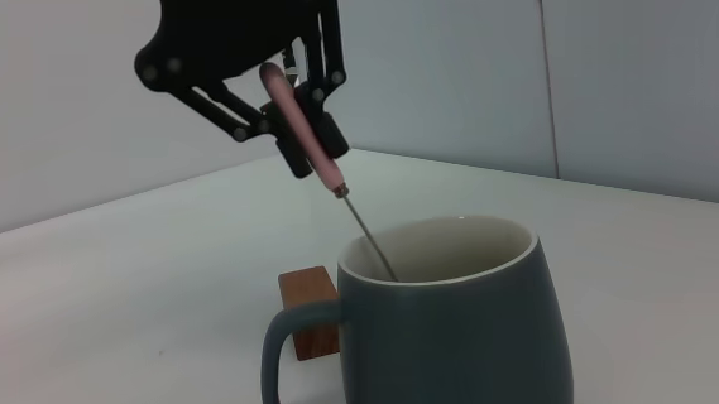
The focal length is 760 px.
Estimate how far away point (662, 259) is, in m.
0.481
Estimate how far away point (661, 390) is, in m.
0.343
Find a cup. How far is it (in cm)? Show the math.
Position in the image: (469, 380)
Edges: (263, 348), (567, 348)
Apparent span = 567 - 263 = 304 px
Real span ~ 12.0 cm
Distance from the camera = focal length * real span / apparent span = 760 * 12.0 / 304 = 30.0 cm
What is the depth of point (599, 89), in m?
0.631
